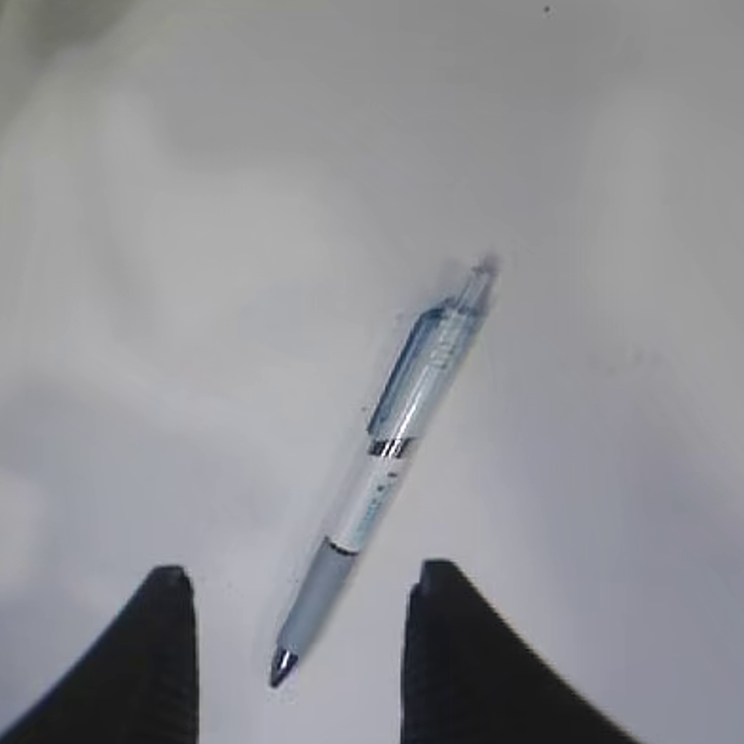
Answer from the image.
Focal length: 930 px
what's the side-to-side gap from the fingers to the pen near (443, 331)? right by 2 inches
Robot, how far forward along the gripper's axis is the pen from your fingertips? 6 inches
